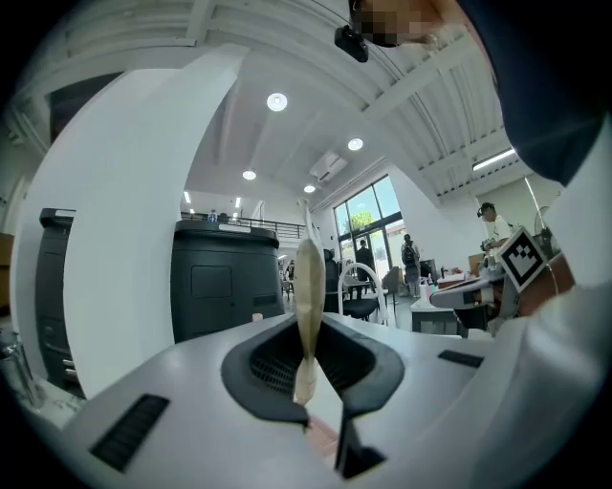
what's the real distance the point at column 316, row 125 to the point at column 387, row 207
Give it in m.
3.774 m.
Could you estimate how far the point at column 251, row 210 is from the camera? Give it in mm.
6053 mm.
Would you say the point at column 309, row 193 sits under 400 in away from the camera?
Yep.
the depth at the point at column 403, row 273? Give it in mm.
4282 mm.
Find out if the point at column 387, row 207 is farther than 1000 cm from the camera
Nope.
